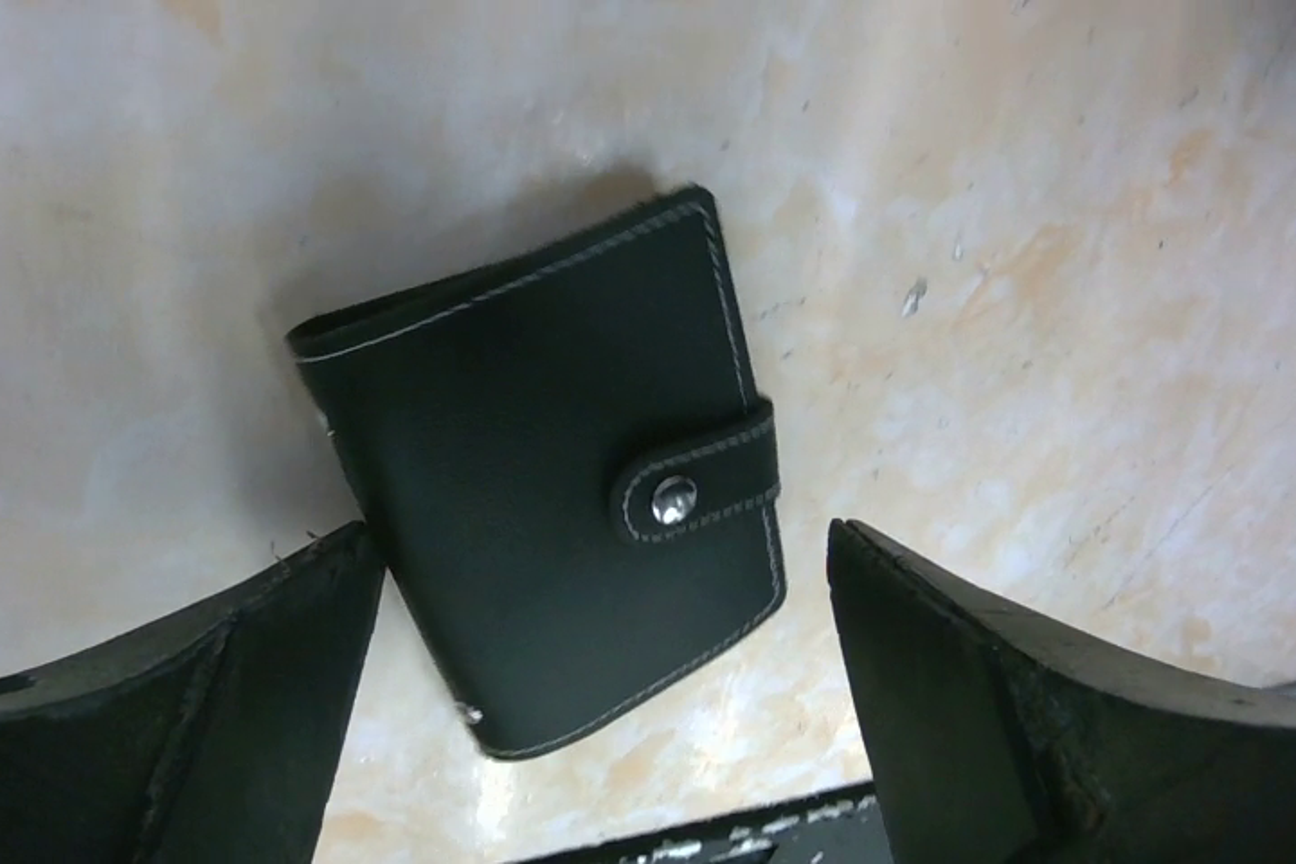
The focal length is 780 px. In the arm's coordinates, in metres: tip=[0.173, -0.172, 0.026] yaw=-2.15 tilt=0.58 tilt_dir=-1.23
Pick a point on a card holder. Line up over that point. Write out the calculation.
Card holder: at (549, 418)
Going straight down, the gripper lands at: (598, 532)
Error right in the picture ≈ -0.010 m
Error up in the picture ≈ 0.026 m
Picture right, in the arm's axes = (cos(yaw), sin(yaw)) = (cos(-2.15), sin(-2.15)) = (-0.547, -0.837)
Picture up, in the arm's axes = (-sin(yaw), cos(yaw)) = (0.837, -0.547)
Move = error right × picture right + error up × picture up = -0.010 × (-0.547, -0.837) + 0.026 × (0.837, -0.547) = (0.027, -0.006) m
New position = tip + move = (0.173, -0.172) + (0.027, -0.006) = (0.200, -0.178) m
Length of the move = √(0.027² + (-0.006)²) = 0.028 m
Already lined up (within 0.02 m)? 0.028 ≥ 0.02, so no
